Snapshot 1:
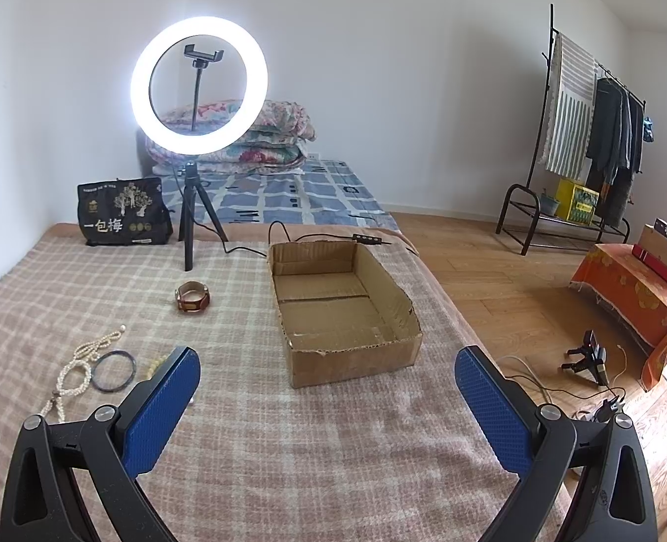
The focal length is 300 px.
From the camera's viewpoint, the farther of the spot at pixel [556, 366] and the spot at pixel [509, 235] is the spot at pixel [509, 235].
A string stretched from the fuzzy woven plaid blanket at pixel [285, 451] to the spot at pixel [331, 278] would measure 32.9 cm.
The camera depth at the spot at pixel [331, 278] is 54.4 cm.
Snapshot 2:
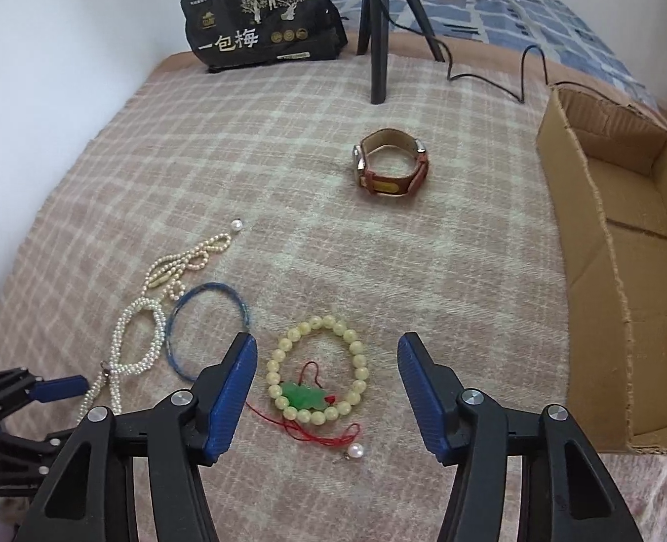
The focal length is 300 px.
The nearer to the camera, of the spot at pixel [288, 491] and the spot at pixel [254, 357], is the spot at pixel [254, 357].
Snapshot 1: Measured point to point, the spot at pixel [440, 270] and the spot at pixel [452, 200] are 84.0 cm apart.
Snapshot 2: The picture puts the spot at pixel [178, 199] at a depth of 25.2 cm.
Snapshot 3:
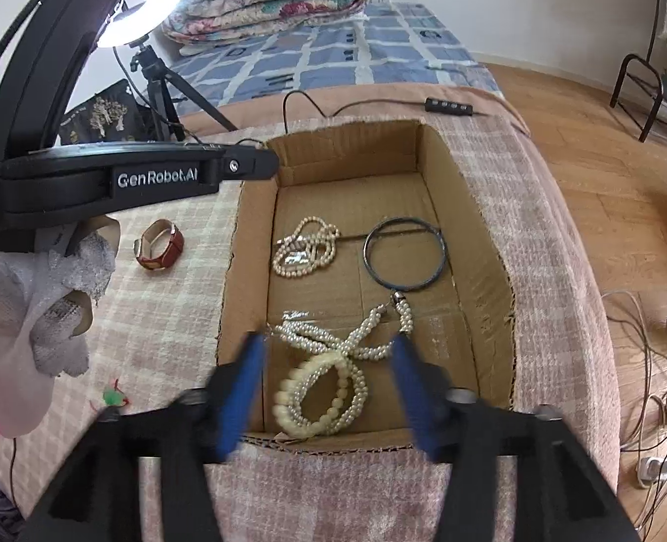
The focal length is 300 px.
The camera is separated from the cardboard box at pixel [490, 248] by 17.9 cm.
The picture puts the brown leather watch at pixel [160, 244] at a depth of 30.5 cm.
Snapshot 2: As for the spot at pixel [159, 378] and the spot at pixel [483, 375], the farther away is the spot at pixel [159, 378].
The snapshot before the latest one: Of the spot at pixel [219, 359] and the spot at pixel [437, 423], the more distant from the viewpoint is the spot at pixel [219, 359].
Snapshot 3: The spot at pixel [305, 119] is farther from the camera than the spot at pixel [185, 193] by 29.8 cm.
